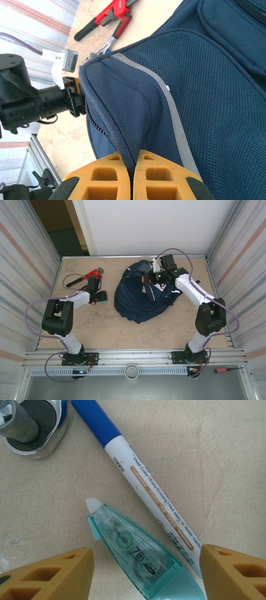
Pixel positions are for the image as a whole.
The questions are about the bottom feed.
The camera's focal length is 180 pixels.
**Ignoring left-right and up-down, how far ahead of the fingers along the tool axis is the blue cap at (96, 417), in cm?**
4.0 centimeters forward.

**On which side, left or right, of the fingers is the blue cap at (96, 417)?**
Left.

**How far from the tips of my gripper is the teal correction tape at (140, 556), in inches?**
The teal correction tape at (140, 556) is 0.2 inches away.

